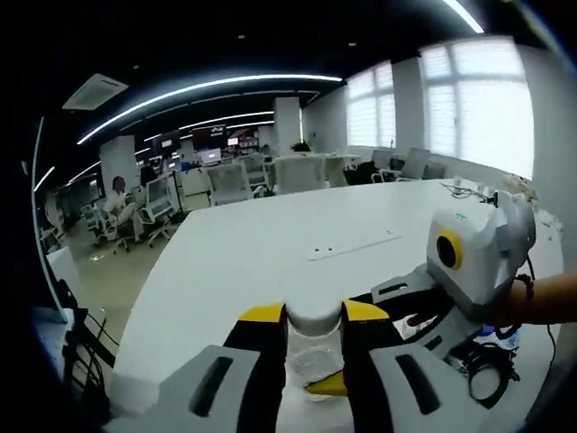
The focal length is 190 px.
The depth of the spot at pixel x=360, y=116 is 367.7 cm.
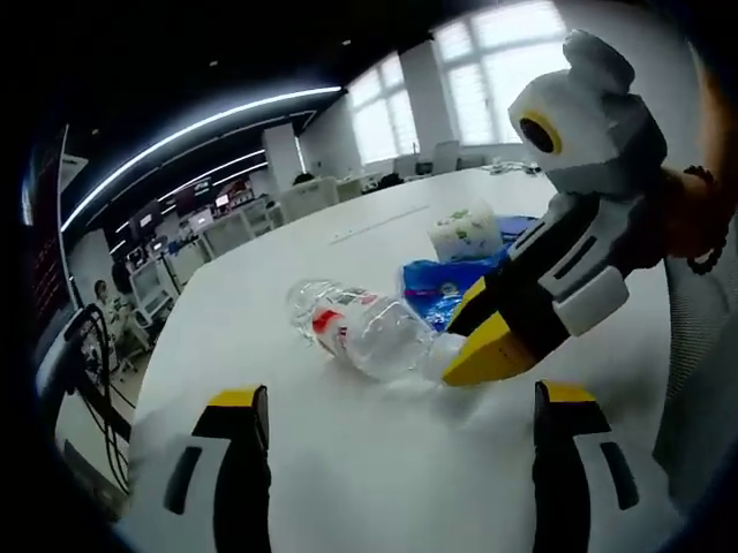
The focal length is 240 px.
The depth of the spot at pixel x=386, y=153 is 373.7 cm.
